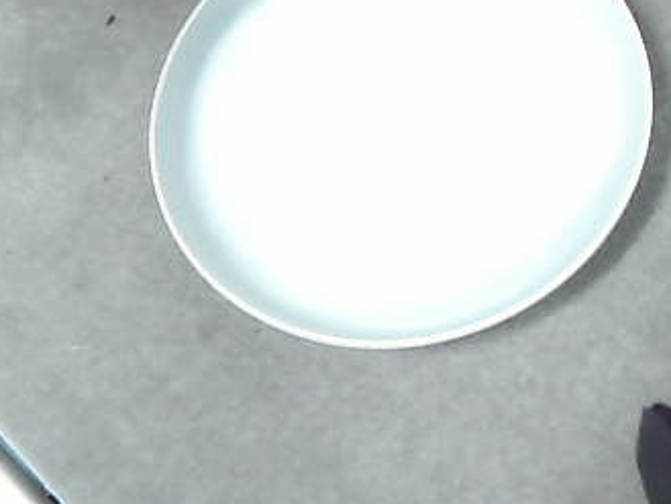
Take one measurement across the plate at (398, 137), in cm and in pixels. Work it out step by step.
Actual span ≈ 18.4 cm
Edge pixels: (151, 123), (649, 123)
Span in pixels = 649 - 151 = 498 px
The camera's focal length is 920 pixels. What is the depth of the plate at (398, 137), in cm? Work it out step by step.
Distance = focal length · actual span / span in pixels = 920 · 18.4 / 498 = 34.0 cm
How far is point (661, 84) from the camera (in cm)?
33.8
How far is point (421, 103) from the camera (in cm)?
35.4
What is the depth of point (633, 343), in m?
0.307
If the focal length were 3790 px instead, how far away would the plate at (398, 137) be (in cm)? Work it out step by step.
Distance = focal length · actual span / span in pixels = 3790 · 18.4 / 498 = 140.0 cm
